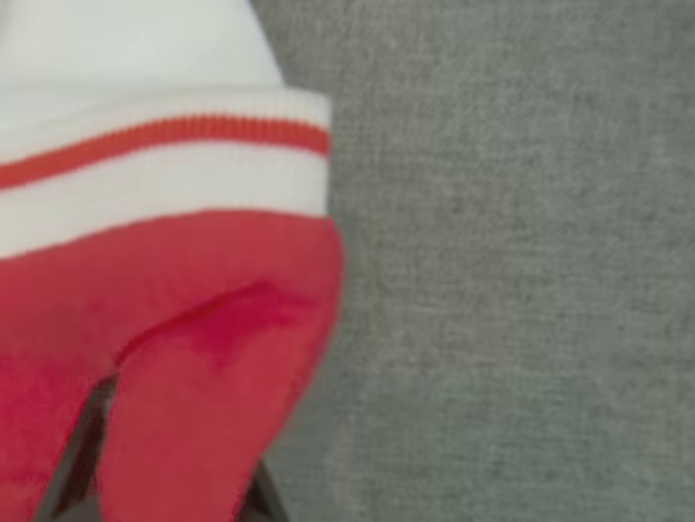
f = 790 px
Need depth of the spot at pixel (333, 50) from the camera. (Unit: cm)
Estimated at 14.0 cm.
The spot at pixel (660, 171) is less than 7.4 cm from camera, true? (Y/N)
N
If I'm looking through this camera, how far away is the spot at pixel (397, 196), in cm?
Maybe 13.7 cm.
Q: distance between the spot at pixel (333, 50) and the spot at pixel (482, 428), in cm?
Just about 6.6 cm.
